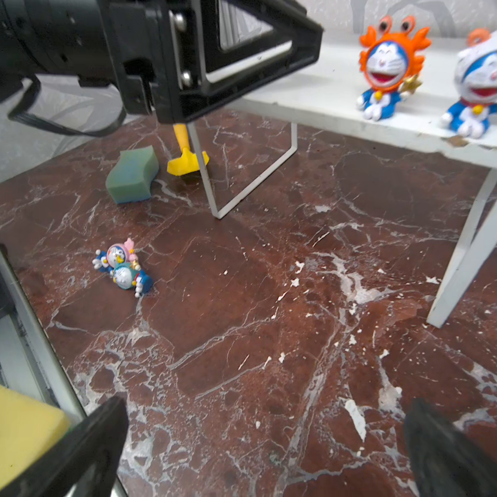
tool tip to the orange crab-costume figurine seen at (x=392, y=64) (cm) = 18.5
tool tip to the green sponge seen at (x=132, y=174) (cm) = 43.3
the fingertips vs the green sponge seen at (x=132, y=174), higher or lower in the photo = lower
